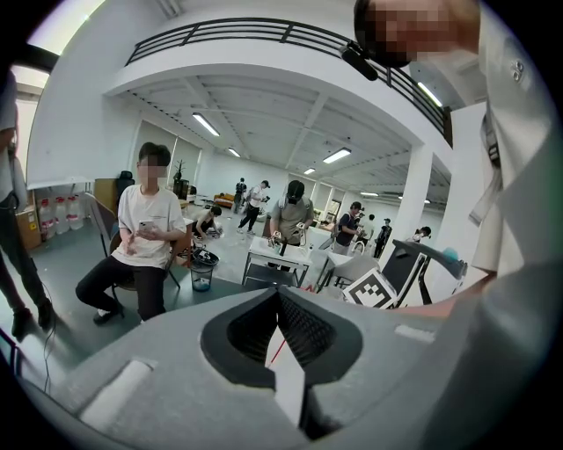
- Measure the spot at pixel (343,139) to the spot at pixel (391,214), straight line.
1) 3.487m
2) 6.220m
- 1
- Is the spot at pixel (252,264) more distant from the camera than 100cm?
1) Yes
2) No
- 1
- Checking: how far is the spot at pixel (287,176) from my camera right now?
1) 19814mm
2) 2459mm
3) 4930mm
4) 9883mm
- 3
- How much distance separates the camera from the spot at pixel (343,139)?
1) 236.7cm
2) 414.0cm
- 1
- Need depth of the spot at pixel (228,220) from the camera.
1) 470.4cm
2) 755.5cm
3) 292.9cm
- 1
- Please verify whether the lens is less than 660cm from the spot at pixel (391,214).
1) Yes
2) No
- 1
